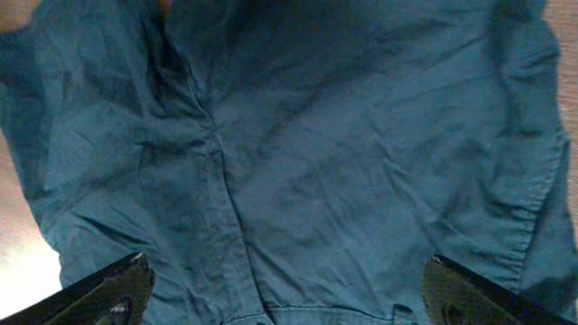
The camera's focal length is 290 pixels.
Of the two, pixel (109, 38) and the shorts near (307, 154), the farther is pixel (109, 38).
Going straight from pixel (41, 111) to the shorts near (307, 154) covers 347 mm.
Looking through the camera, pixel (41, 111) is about 361 mm away.
